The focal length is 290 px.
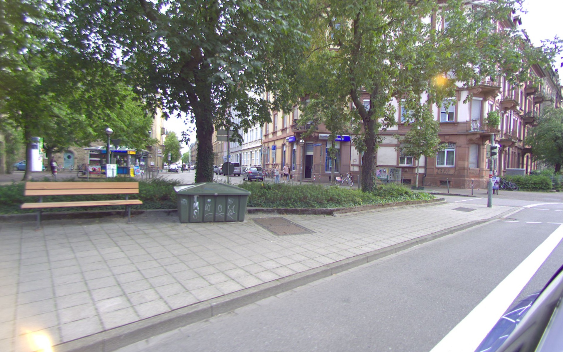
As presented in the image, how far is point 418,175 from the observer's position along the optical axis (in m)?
25.8

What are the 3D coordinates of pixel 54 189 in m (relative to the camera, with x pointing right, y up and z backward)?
(-4.56, -0.33, -5.96)

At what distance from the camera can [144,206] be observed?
7254 mm

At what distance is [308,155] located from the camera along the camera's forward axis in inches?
1261

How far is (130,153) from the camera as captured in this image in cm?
3285

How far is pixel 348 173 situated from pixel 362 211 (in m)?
14.7

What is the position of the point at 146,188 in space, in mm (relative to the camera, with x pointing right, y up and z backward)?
(-3522, -411, -7800)

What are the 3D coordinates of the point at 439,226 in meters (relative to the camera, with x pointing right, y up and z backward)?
(4.34, -1.40, -7.80)

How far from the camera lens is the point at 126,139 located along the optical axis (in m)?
23.0

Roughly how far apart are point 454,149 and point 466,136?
1.39 m

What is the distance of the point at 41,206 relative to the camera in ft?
17.7

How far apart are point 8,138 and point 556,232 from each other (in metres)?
35.2

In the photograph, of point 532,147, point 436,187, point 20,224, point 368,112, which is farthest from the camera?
point 532,147

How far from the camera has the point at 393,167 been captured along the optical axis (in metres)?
25.7

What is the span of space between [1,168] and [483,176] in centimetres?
4075

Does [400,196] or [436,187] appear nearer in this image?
[400,196]

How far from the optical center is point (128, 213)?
6871 mm

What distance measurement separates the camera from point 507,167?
102 ft

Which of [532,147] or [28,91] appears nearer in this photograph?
[28,91]

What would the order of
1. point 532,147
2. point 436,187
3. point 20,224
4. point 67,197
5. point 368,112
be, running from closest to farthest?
point 20,224 → point 67,197 → point 368,112 → point 436,187 → point 532,147

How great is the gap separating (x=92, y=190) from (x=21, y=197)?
144 cm

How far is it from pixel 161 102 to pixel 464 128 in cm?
2462
